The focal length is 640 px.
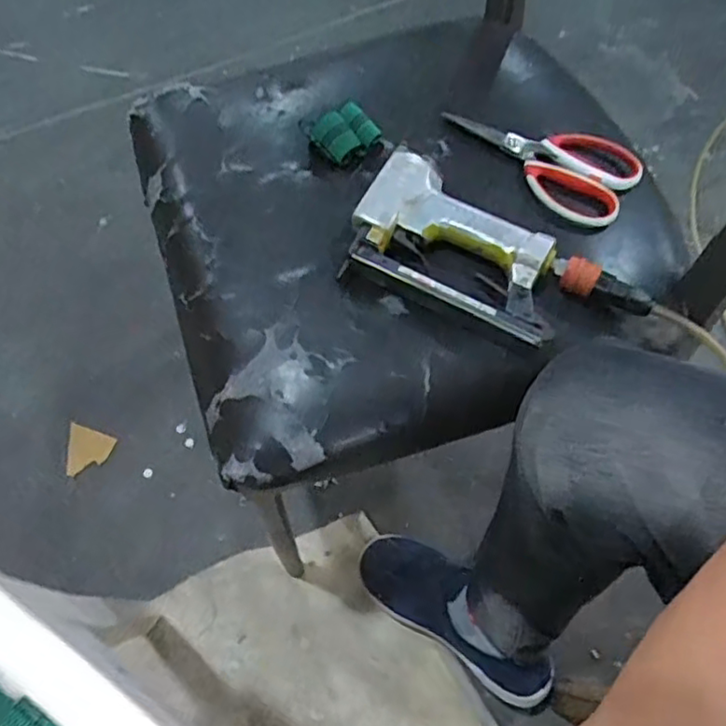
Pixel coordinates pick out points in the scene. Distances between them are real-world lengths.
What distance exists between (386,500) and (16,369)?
2.063 feet

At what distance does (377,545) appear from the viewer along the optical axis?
2.864 feet

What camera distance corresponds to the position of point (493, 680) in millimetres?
763

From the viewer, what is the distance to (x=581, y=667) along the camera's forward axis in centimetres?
83.7

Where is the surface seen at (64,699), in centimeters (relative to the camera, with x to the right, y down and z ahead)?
(-13.3, 15.0, 28.5)

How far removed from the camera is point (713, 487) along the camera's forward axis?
15.30 inches

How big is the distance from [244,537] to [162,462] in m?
0.176

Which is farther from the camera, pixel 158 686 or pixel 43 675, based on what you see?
pixel 158 686

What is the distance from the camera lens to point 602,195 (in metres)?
0.585

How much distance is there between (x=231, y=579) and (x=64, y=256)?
65.2 centimetres

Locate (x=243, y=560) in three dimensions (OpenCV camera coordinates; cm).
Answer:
(-16.8, 27.7, 89.9)

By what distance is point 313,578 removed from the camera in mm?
899

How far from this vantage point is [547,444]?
0.440m

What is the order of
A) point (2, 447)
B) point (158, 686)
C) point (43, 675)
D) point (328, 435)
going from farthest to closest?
point (2, 447), point (158, 686), point (328, 435), point (43, 675)

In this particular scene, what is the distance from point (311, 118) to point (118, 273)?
0.626 m

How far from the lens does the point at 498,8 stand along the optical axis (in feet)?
2.469

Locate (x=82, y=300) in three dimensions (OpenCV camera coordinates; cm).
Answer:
(-47.8, -10.6, 109.3)

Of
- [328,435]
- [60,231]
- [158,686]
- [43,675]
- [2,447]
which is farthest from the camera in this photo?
[60,231]

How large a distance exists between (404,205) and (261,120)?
18.5 centimetres

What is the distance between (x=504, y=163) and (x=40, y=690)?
1.766ft

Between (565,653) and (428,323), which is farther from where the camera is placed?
(565,653)

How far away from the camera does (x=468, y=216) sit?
55.1 cm

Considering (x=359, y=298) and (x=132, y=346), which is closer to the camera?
(x=359, y=298)
